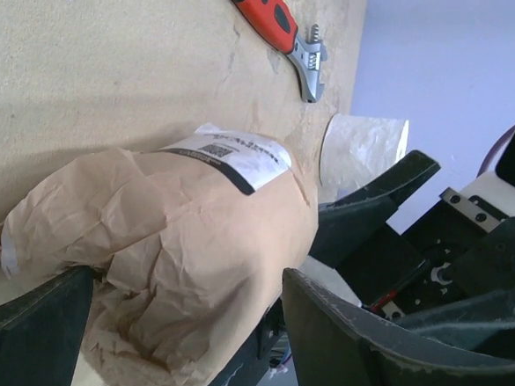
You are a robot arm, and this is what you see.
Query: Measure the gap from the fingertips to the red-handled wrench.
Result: Something like 25.9 centimeters.
